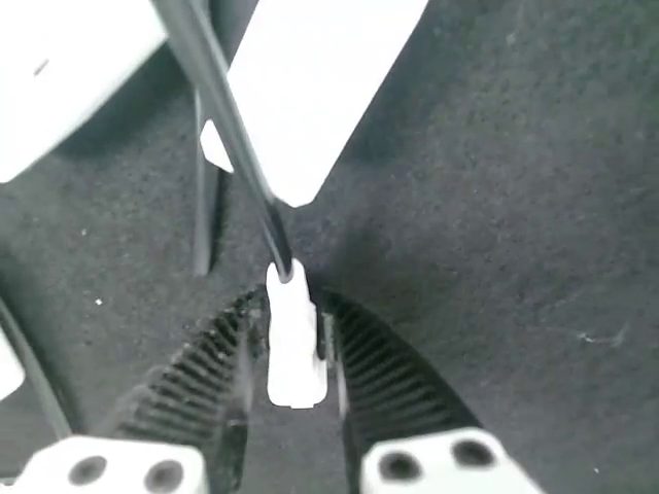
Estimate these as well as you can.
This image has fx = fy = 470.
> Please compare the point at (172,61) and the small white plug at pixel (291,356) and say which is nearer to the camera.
the point at (172,61)
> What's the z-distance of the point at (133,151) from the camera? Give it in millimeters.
106 millimeters
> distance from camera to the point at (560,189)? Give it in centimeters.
10.2 centimeters
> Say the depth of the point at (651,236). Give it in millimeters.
106 millimeters
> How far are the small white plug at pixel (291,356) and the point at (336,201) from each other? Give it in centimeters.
4.2 centimeters
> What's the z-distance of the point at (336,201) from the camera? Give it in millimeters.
108 millimeters
